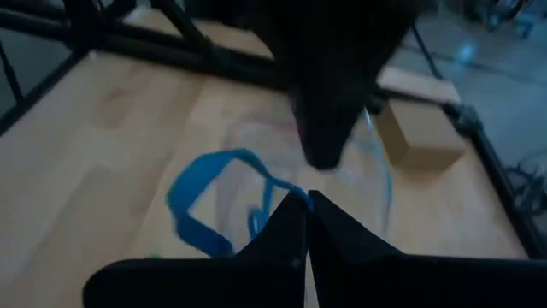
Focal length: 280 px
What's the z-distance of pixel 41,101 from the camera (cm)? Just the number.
39.0
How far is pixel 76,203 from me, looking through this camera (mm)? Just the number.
309
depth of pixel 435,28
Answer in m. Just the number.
3.168
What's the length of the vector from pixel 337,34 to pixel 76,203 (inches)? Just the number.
13.3
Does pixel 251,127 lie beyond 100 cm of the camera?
no
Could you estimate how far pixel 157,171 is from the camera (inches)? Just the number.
14.0
